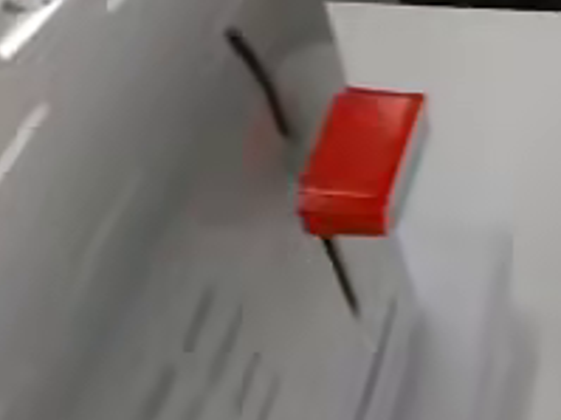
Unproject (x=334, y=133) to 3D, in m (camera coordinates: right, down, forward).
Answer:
(0.011, -0.016, 0.184)

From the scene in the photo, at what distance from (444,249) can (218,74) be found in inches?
6.80

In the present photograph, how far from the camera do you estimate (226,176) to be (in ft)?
0.558

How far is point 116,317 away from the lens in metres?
0.144

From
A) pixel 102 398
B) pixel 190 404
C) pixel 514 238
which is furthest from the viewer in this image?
pixel 514 238

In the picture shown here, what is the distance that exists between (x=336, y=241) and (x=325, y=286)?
13mm

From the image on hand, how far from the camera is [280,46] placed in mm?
187

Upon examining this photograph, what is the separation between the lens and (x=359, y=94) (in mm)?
190

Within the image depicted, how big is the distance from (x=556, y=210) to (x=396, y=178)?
24.0 centimetres

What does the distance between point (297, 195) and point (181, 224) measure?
3.0cm

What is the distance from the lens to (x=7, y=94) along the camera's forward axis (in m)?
0.150

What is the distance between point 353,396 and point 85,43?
134 millimetres

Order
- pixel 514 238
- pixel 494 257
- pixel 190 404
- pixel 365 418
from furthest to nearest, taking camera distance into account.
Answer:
pixel 514 238 > pixel 494 257 > pixel 365 418 > pixel 190 404

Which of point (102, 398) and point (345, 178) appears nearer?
point (102, 398)

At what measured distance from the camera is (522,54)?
0.453 meters

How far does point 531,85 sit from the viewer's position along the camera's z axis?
43.8 centimetres

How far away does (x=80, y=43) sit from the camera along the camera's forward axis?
15.5 centimetres

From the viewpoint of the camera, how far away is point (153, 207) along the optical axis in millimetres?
152

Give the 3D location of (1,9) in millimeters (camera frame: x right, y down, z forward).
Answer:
(-52, -38, 167)

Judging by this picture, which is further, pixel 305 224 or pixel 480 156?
pixel 480 156

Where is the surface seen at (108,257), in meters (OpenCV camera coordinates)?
(-0.028, 0.008, 0.143)

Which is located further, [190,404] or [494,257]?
[494,257]
